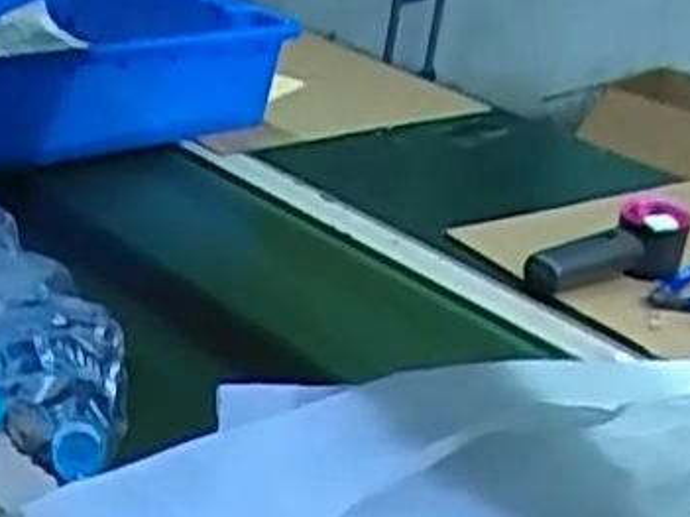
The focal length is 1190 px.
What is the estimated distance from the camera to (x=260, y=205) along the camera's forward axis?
108.7 centimetres

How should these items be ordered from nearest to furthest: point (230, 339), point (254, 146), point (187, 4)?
1. point (230, 339)
2. point (254, 146)
3. point (187, 4)

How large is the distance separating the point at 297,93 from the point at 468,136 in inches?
7.63

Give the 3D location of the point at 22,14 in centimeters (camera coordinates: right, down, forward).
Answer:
(-40.0, -30.4, 145.6)

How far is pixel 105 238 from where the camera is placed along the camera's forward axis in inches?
37.96

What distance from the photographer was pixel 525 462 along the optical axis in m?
0.683

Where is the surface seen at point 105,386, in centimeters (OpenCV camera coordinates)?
(-14.5, 7.7, 70.8)

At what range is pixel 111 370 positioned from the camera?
723 millimetres

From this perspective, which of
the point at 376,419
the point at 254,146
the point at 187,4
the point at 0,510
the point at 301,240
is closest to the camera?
the point at 0,510

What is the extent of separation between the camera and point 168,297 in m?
0.930

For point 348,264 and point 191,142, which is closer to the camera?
point 348,264

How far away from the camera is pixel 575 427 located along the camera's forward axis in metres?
0.691

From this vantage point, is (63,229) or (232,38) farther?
(232,38)

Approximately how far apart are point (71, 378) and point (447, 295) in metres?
0.366

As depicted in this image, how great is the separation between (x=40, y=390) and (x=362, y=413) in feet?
0.616

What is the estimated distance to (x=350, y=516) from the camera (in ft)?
1.974

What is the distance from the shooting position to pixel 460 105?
4.724 feet

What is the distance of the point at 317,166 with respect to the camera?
1.204 meters

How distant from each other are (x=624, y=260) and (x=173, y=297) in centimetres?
36.9

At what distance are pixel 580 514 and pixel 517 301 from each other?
0.885ft

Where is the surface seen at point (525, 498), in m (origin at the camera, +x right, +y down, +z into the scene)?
(0.103, 0.138, 0.695)

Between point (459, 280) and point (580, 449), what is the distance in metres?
0.310

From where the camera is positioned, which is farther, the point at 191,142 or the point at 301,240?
the point at 191,142
